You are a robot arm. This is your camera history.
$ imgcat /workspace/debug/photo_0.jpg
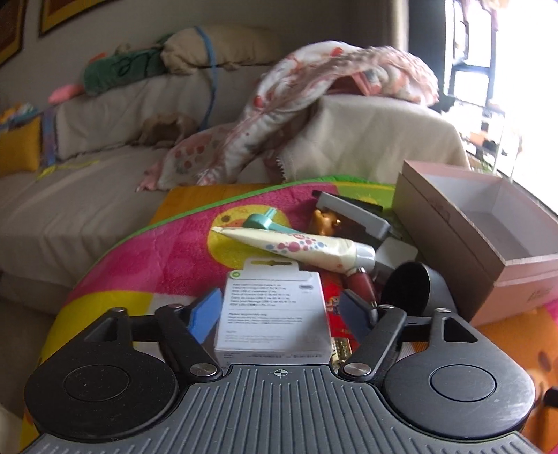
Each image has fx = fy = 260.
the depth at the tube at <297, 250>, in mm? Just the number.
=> 187
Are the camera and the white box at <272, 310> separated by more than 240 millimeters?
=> No.
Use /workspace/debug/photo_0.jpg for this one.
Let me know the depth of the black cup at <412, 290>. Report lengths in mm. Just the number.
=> 154
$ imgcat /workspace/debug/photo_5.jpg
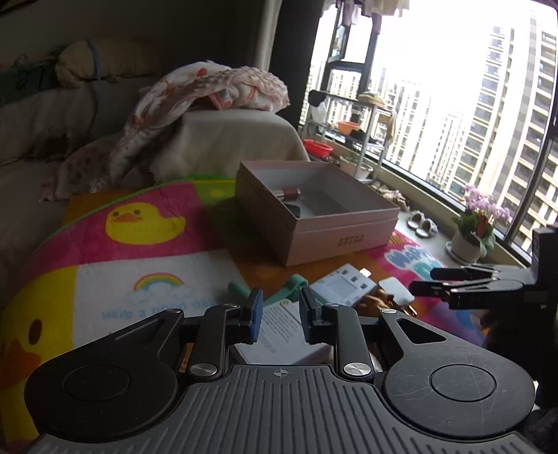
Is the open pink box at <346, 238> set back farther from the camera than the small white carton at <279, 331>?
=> Yes.
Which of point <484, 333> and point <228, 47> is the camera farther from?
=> point <228, 47>
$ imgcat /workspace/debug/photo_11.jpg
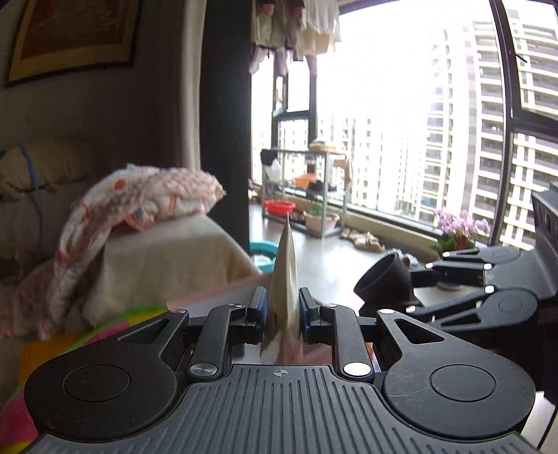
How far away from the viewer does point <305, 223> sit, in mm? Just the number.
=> 2510
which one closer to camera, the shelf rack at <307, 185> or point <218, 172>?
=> point <218, 172>
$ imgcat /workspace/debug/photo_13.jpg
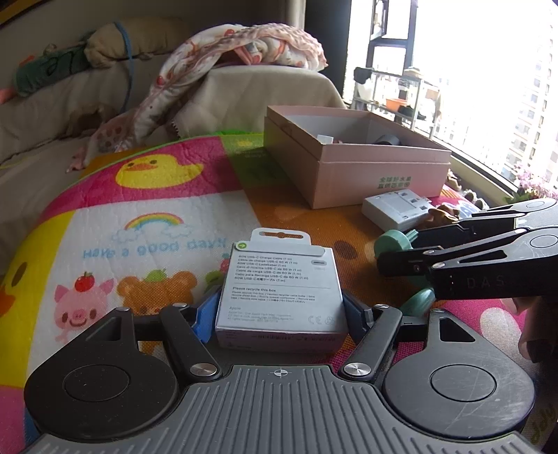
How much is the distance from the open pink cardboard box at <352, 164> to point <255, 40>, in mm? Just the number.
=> 376
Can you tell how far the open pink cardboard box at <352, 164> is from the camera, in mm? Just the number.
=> 236
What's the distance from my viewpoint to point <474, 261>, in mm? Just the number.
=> 102
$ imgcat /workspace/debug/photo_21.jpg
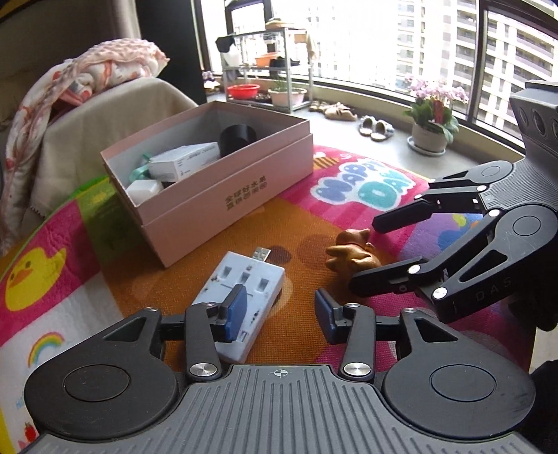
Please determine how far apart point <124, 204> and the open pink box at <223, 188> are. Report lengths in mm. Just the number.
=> 140
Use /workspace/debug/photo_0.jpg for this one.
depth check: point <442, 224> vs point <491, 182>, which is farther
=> point <491, 182>
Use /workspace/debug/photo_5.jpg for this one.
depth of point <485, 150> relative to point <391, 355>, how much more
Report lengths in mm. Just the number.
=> 1580
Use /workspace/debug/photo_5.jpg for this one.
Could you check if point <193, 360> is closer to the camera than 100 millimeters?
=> Yes.
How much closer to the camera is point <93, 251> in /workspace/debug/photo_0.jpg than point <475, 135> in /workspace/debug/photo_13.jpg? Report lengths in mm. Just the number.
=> 1265
